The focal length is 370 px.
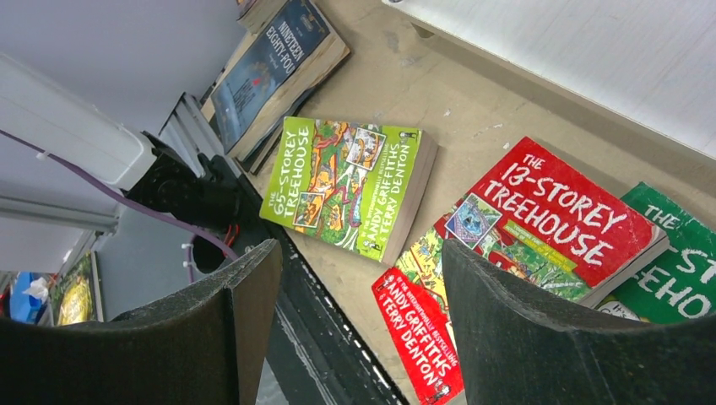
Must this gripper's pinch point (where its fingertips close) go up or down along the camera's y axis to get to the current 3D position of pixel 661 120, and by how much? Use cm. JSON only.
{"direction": "up", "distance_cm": 6.7}

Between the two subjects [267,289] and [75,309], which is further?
[75,309]

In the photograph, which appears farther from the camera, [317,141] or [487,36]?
[317,141]

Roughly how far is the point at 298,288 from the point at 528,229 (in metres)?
0.26

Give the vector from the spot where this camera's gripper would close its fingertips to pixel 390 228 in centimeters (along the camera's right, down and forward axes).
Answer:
(2.5, 0.3, 18.6)

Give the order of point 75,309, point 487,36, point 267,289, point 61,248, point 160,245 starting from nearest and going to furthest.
point 267,289 → point 487,36 → point 160,245 → point 75,309 → point 61,248

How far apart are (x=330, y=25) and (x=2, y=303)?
4.585 feet

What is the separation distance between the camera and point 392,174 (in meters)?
0.35

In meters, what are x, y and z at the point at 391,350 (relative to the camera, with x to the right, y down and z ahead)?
(0.025, 0.135, 0.348)

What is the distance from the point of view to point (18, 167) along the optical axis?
23.31 inches

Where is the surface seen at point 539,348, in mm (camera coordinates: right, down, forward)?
(32, 26, 67)

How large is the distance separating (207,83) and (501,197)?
0.61 meters

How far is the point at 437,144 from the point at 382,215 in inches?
3.62

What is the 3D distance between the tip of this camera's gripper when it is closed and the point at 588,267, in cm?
16.6

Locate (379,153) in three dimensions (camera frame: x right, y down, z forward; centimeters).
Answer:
(1.5, -5.5, 36.7)

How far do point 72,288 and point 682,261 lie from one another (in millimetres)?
932

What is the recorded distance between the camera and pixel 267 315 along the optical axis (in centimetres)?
12.8

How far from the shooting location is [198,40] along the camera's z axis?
0.63m

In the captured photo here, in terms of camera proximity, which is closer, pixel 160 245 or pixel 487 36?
pixel 487 36

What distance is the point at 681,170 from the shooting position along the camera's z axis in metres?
0.25

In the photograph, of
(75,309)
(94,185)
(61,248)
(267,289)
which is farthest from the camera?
(61,248)

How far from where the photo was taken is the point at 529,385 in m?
0.07

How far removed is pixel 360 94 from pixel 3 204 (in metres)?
0.61

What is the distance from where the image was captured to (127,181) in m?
0.38

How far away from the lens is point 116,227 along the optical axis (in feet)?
2.34

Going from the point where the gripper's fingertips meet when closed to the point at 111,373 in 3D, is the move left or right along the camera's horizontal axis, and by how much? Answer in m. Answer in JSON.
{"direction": "left", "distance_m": 0.036}

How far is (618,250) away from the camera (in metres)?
0.22
